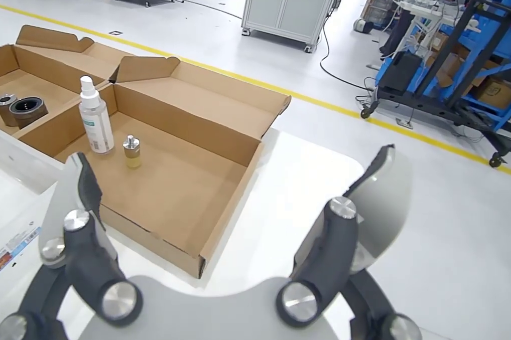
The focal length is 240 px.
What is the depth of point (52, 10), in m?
2.658
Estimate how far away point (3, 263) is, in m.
0.226
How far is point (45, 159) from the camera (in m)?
0.283
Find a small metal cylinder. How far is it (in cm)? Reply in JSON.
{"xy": [4, 108], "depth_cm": 41.6}
